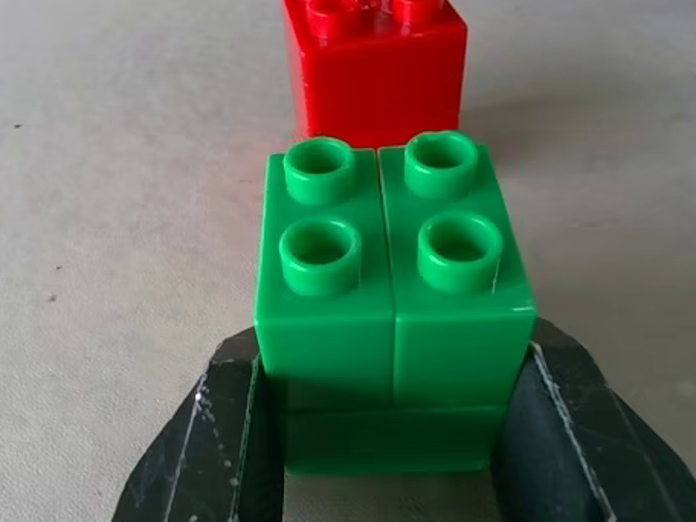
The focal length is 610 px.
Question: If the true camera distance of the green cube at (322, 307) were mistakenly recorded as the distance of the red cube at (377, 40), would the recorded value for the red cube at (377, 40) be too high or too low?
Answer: too low

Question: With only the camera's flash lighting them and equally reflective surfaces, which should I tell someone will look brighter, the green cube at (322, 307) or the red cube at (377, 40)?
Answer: the green cube

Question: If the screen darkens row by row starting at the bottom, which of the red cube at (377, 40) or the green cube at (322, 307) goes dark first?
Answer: the green cube

